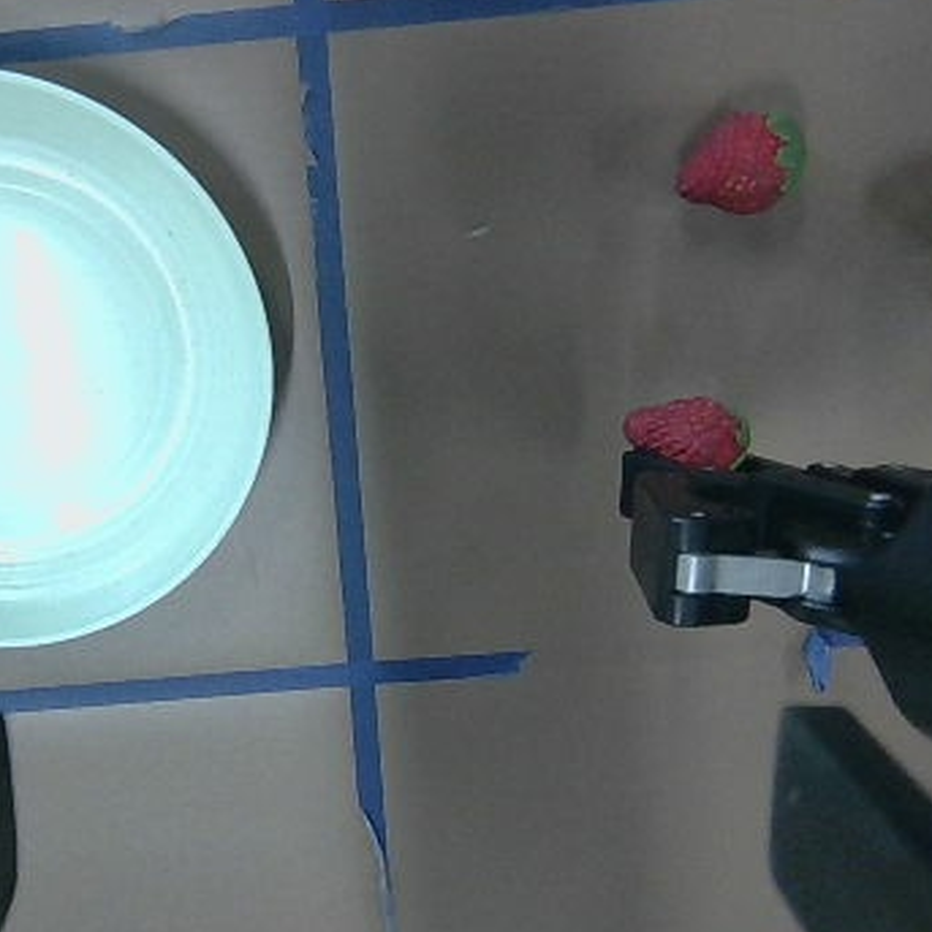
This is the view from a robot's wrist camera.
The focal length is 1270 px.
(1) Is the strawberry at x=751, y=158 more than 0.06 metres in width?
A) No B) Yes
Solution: A
